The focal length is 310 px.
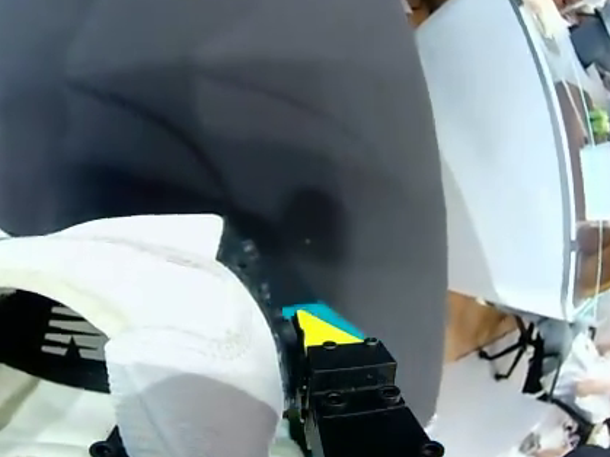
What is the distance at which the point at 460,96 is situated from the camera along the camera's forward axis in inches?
36.17

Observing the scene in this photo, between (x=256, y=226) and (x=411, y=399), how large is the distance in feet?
1.404

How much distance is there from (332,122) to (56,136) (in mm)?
409

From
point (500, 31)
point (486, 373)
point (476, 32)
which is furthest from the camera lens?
point (486, 373)

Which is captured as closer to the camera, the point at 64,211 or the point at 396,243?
the point at 64,211

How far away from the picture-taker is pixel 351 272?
0.441 metres

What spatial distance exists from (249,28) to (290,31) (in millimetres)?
64

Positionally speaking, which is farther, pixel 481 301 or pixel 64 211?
pixel 481 301

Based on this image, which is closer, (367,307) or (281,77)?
(281,77)

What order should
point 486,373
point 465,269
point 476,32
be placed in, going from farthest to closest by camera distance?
point 486,373
point 465,269
point 476,32

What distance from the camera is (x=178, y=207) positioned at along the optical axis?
0.373m

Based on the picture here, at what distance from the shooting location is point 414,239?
0.470 m

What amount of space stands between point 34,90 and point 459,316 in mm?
1818

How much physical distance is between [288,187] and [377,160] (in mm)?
144

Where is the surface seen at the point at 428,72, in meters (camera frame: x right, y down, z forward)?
(0.507, -0.594, 1.032)

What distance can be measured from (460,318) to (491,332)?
352 mm

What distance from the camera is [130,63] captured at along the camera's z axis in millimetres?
342

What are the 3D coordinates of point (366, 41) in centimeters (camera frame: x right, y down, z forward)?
(11.1, -30.7, 44.0)

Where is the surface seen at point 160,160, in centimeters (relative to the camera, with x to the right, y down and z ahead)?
(-18.7, -8.6, 36.4)

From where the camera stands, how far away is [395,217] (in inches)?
18.04

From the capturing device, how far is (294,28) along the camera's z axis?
0.406 metres

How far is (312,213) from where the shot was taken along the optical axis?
0.421 metres

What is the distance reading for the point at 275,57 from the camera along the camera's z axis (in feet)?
1.313
